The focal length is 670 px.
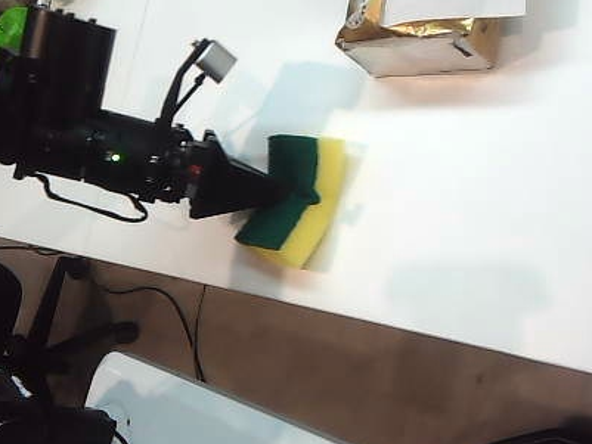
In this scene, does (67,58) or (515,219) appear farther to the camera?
(67,58)

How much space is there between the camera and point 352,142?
1.669 ft

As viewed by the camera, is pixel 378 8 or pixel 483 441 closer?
pixel 378 8

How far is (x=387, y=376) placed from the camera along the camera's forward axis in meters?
1.332

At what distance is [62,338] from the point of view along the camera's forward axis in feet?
7.139

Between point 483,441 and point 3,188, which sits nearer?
point 3,188

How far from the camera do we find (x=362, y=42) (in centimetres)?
45.2

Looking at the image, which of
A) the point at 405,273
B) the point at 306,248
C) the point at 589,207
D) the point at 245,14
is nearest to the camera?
the point at 589,207

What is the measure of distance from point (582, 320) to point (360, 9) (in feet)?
0.777

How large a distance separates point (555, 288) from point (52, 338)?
2.095 metres

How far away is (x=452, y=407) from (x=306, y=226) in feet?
2.770

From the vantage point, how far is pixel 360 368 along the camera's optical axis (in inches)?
54.28

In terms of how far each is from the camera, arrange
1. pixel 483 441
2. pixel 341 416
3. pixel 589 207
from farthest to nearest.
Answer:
pixel 341 416 → pixel 483 441 → pixel 589 207

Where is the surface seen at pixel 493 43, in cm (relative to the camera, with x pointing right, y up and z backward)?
(12.5, 11.3, -42.8)

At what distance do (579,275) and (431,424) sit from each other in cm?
94.6

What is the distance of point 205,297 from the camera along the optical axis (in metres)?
1.755

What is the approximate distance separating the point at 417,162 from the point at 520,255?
10.1cm

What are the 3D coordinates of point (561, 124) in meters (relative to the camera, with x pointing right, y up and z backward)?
(0.157, 0.058, -0.401)

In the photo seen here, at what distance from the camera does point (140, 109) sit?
28.56 inches

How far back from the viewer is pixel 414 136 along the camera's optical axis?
47.2 cm

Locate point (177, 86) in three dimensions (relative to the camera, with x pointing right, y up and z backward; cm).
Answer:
(-8.9, 10.2, -50.2)

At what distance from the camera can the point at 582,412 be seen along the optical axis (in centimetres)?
109.5

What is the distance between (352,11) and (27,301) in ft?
6.899
